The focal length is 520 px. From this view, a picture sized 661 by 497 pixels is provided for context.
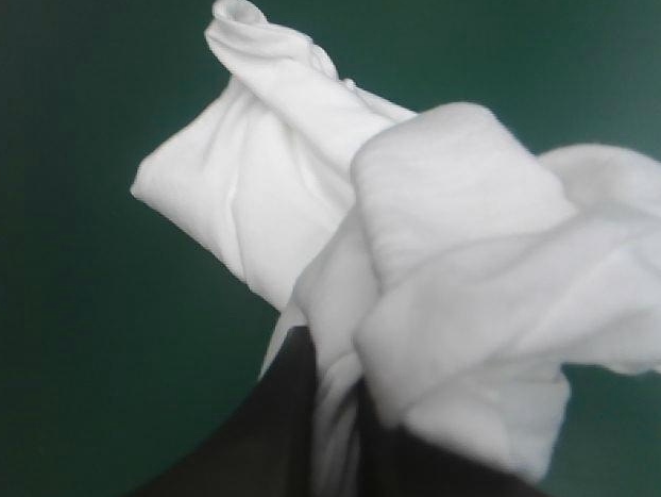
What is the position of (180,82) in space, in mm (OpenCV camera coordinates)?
(-106, -117, 368)

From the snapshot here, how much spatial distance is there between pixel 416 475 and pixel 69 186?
15.91 inches

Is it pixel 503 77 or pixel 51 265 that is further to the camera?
pixel 51 265

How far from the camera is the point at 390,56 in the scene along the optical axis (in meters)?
0.299

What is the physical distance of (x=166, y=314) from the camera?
347 mm

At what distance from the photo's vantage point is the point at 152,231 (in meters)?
0.360

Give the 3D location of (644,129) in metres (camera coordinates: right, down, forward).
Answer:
(0.141, -0.054, 0.237)

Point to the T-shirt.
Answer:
[458, 263]

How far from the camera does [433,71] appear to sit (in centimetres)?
28.7

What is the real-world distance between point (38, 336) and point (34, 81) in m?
0.214

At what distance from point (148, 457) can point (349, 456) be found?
0.931 feet

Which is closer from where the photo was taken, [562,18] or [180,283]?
[562,18]

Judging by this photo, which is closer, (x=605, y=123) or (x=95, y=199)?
(x=605, y=123)

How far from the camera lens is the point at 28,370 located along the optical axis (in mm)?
396

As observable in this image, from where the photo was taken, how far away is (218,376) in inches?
12.79

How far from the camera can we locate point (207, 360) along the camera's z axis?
330mm

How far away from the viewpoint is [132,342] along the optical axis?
0.356 meters

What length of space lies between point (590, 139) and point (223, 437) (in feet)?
0.761
